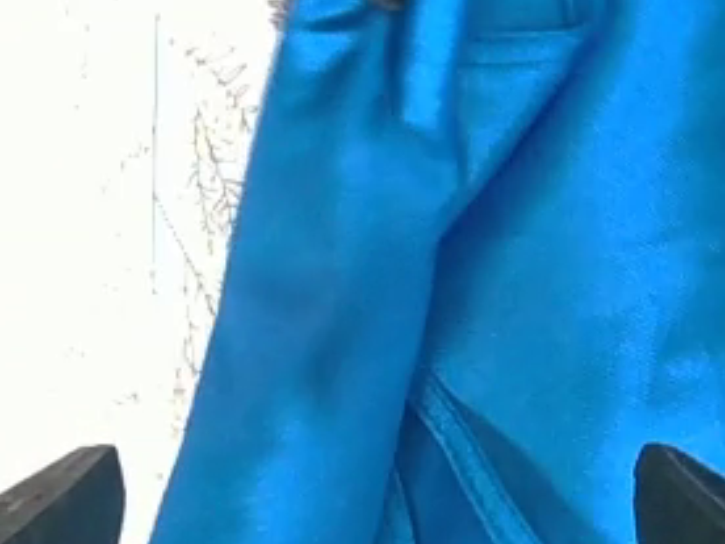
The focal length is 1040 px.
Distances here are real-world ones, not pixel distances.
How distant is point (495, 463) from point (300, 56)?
92 millimetres

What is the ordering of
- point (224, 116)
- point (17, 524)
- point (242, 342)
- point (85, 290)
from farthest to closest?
point (85, 290), point (224, 116), point (242, 342), point (17, 524)

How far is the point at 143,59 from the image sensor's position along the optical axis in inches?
9.40

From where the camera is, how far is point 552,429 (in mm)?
211

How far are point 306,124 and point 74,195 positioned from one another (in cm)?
8.2

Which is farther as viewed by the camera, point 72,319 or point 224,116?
point 72,319

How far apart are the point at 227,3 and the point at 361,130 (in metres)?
0.055

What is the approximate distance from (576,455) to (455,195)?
5.9 centimetres

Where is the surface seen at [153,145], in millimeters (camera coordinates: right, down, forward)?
(-48, -29, 241)

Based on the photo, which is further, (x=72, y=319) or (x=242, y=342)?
(x=72, y=319)

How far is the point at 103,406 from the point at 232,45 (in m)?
0.093

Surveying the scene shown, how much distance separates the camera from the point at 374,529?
0.212 m

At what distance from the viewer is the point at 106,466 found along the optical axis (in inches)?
5.67

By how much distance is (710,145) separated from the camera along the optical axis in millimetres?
193

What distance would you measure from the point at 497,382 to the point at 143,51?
4.31 inches

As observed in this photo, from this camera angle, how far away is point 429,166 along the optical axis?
197 mm

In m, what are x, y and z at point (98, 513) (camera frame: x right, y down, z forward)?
(-0.036, 0.033, 0.138)

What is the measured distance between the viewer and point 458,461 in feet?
0.701

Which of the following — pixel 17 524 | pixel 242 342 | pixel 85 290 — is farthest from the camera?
pixel 85 290

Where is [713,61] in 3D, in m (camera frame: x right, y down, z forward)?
(0.065, -0.039, 0.191)

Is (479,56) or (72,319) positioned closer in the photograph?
(479,56)

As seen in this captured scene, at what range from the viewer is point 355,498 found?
202 millimetres

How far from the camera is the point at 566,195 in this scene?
0.668 ft
